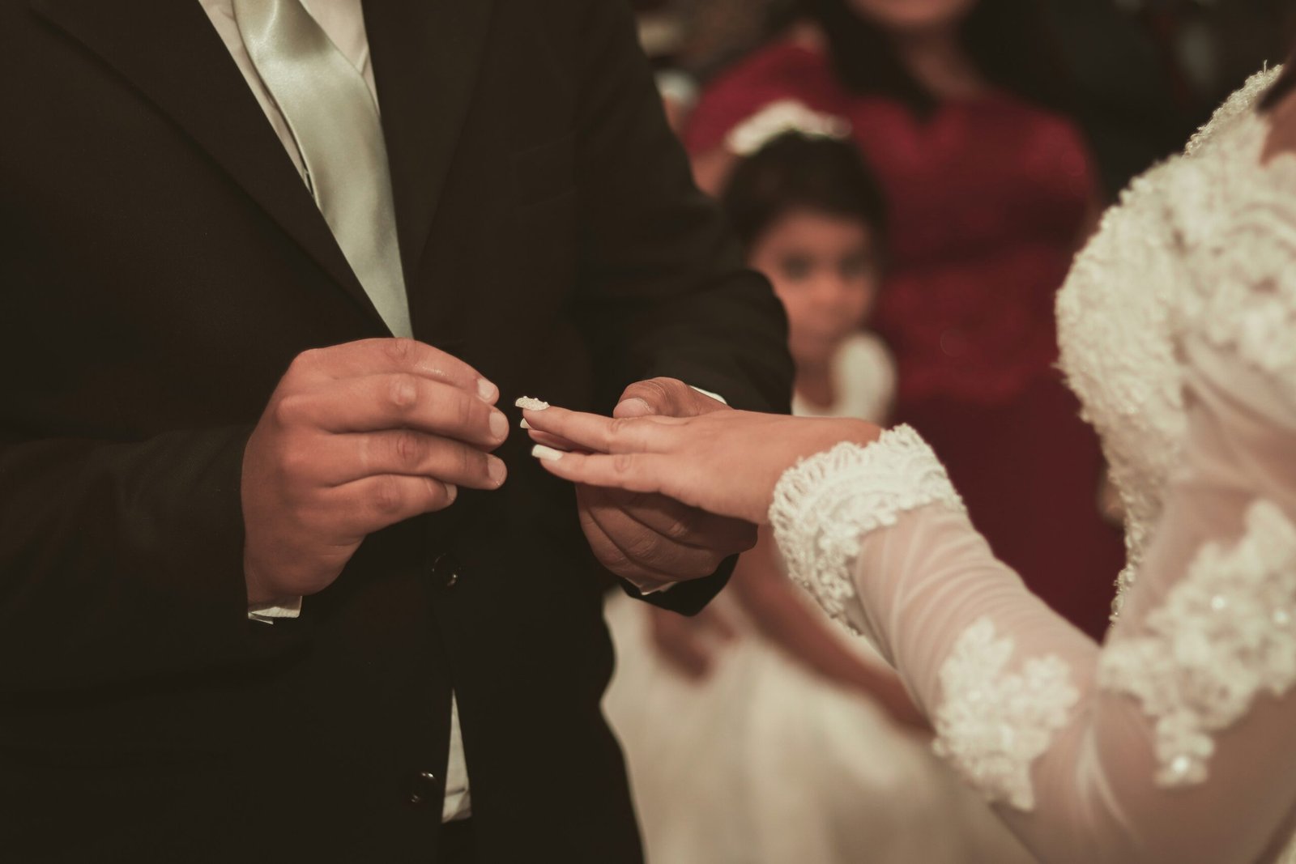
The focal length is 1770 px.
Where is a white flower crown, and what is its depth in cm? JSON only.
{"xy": [783, 125], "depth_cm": 200.3}
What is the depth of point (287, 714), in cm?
106.4
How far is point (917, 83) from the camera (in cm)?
202.6
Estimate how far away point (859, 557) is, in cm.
92.8
